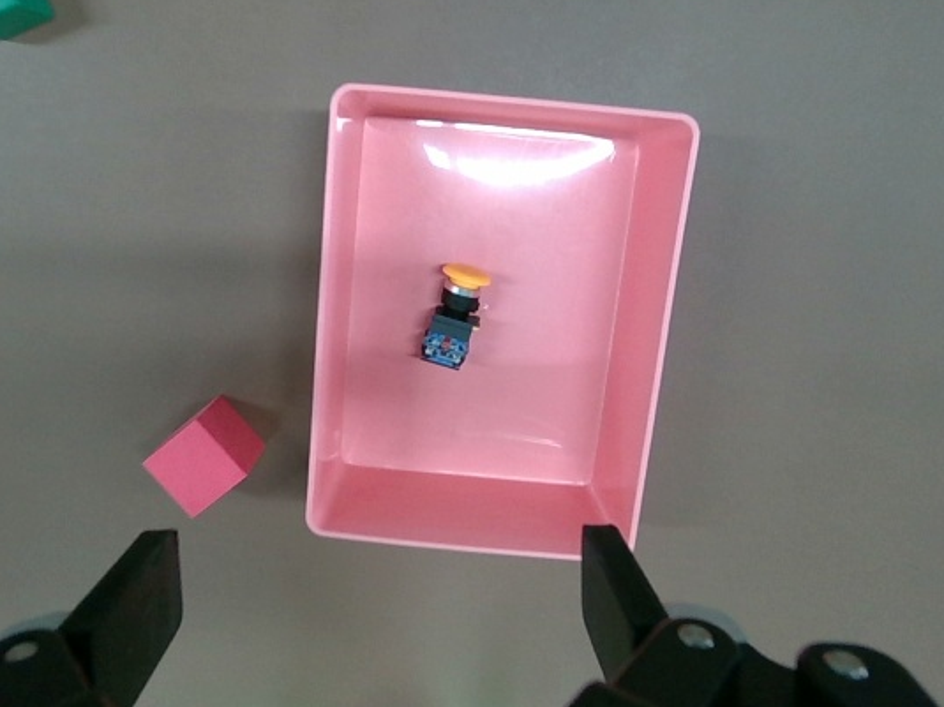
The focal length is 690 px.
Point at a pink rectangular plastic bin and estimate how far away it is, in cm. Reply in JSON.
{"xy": [517, 446], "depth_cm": 58.3}
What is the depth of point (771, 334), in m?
0.559
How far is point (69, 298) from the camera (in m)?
0.571
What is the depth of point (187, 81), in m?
0.536
